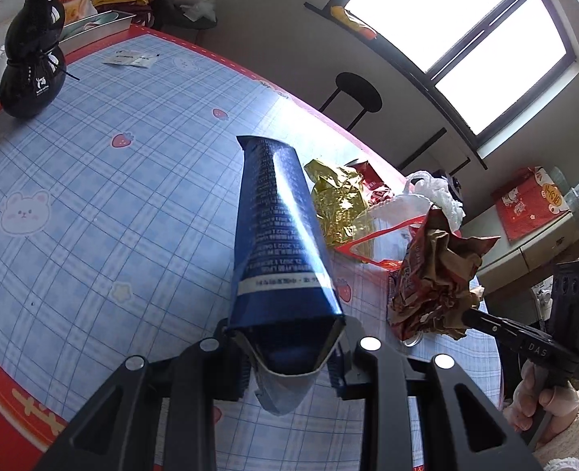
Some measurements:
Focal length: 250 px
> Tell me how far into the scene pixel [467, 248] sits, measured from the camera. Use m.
It's roughly 0.178 metres from the lens.
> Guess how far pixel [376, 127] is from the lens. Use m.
1.284 metres.
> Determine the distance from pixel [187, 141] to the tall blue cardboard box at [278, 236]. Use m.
It comes to 0.259 metres.
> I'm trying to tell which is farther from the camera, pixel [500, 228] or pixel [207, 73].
Pixel [500, 228] is the farther one.
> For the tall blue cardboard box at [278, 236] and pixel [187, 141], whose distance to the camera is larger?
It's pixel [187, 141].
